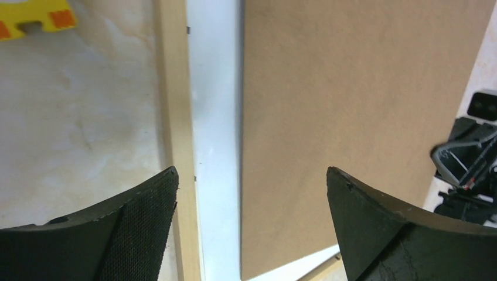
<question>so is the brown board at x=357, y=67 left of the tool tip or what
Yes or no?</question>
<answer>No</answer>
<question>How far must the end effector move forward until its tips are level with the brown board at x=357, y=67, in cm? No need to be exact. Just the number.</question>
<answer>11</answer>
